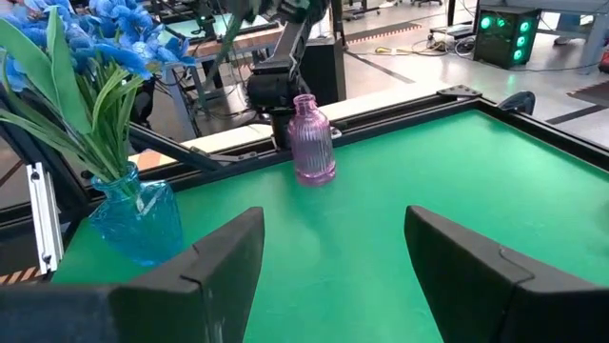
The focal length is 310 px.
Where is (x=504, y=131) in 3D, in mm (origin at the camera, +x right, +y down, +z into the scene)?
(332, -63, 506)

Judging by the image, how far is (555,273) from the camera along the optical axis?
61mm

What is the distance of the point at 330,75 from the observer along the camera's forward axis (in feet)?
8.079

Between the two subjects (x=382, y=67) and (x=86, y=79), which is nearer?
(x=86, y=79)

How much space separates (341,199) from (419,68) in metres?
3.259

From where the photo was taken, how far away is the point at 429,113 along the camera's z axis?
568mm

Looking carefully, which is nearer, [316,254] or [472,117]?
[316,254]

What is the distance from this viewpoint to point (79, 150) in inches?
11.42

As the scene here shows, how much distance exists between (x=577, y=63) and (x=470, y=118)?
10.038 ft

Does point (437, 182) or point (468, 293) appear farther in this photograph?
point (437, 182)

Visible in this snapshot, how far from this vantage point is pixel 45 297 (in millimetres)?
35

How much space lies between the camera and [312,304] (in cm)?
30.5

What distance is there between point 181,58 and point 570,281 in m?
0.265

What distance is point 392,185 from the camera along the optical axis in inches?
17.25

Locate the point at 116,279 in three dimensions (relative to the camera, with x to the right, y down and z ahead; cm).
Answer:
(-22.5, 13.2, 36.8)

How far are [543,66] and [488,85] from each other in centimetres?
62.8

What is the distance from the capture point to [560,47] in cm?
301.8
